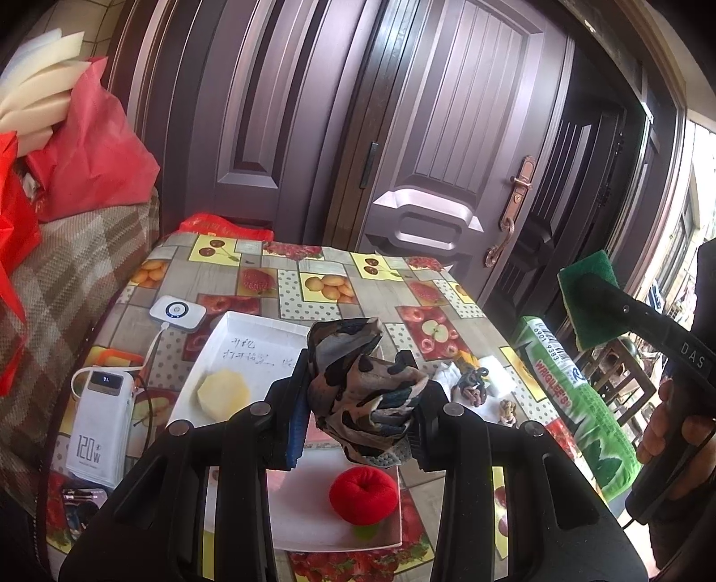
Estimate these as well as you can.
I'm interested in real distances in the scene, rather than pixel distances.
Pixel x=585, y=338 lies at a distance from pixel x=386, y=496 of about 23cm.
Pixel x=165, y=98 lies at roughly 46cm from the camera.
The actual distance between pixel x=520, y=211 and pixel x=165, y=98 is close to 138cm.
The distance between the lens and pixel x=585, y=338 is 13cm.
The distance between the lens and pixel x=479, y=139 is 85cm.
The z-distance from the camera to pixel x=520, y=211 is 104cm.
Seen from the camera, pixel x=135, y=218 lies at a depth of 46cm.
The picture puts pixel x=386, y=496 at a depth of 22cm.
